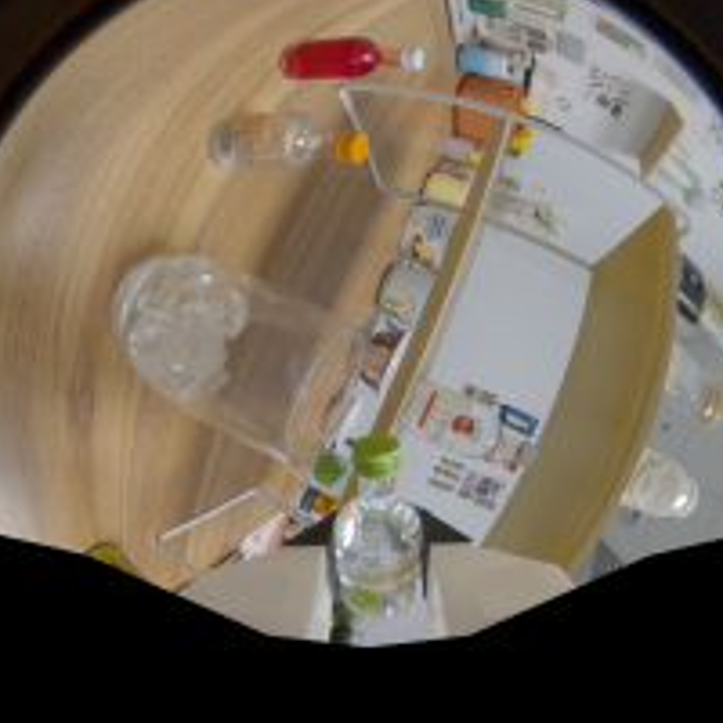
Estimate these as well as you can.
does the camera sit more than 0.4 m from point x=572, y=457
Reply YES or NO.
NO
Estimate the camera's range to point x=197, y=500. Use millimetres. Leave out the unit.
288
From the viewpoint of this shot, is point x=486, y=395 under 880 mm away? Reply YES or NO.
NO
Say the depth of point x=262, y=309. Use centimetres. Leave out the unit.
10.9
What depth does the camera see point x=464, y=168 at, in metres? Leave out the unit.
0.579
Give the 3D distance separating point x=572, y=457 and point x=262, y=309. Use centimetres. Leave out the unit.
27.4
